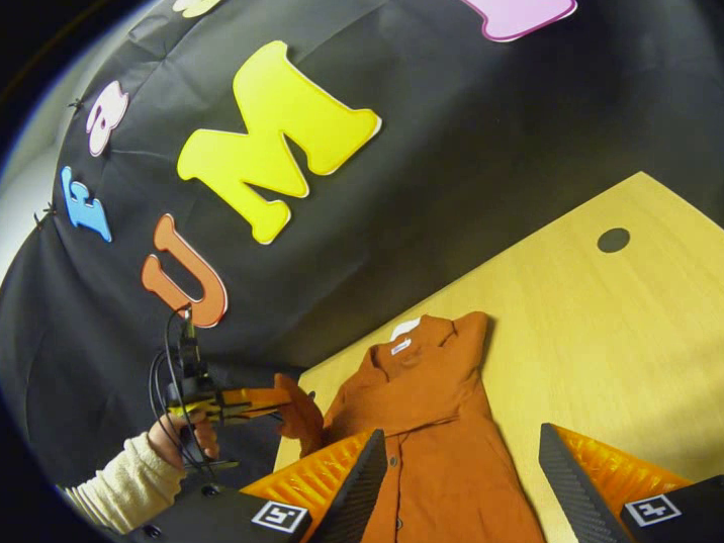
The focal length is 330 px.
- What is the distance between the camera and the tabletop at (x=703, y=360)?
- Roughly 169 millimeters.
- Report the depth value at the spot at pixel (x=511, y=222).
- Maybe 581 millimeters.
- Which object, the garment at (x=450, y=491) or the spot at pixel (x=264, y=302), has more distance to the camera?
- I think the spot at pixel (x=264, y=302).
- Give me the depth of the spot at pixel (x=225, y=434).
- Roughly 1023 millimeters from the viewpoint.
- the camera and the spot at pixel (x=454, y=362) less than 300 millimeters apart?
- no
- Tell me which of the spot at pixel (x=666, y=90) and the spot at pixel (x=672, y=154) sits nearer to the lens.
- I'd say the spot at pixel (x=666, y=90).
